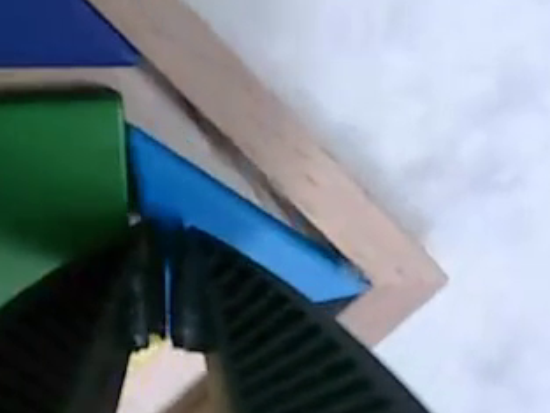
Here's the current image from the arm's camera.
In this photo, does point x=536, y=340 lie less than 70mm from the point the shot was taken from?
No.

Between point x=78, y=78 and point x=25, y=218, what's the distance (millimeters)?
Approximately 24mm.

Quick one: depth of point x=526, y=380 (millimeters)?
Approximately 159mm.

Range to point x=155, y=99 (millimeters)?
Approximately 127mm.

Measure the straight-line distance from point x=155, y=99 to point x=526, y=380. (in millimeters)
Approximately 89mm.

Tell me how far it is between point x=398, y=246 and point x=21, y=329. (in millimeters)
Approximately 67mm.

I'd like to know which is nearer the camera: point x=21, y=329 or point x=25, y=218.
Point x=21, y=329.

